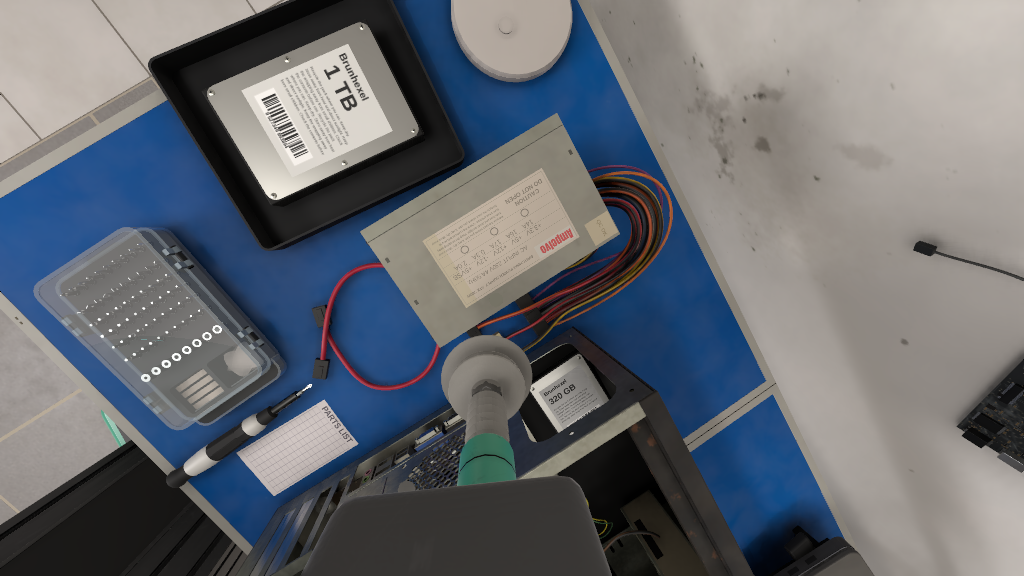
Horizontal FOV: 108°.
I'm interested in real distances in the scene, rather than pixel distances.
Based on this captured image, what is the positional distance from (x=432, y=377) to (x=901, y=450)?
641mm

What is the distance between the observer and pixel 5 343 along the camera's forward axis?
0.929 meters

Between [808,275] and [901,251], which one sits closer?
[901,251]

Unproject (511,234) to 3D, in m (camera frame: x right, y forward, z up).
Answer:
(0.000, 0.237, 0.034)

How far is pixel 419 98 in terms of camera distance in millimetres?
353

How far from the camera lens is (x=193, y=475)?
0.358 metres

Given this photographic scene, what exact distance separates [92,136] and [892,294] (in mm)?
772

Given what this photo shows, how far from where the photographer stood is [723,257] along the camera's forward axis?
61.5cm

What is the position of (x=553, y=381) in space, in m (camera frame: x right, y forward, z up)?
(0.045, 0.404, -0.101)

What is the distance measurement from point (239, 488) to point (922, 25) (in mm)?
694

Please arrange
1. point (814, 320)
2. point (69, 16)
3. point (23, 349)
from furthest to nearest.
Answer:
point (23, 349), point (69, 16), point (814, 320)

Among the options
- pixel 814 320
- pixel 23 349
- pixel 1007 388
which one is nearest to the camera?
pixel 1007 388

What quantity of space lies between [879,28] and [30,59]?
1.527 meters

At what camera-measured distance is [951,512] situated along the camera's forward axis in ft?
1.628

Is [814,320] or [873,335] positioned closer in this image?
[873,335]

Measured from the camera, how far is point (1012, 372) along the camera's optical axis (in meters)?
0.328

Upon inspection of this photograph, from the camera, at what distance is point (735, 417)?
0.465 metres

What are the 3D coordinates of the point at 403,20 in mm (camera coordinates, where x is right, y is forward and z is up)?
(-99, 343, 245)

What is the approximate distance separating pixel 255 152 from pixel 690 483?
1.392ft

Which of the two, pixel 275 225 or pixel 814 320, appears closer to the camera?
pixel 275 225

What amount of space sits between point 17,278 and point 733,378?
2.370ft

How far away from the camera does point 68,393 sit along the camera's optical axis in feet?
3.172

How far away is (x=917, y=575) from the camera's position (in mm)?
651
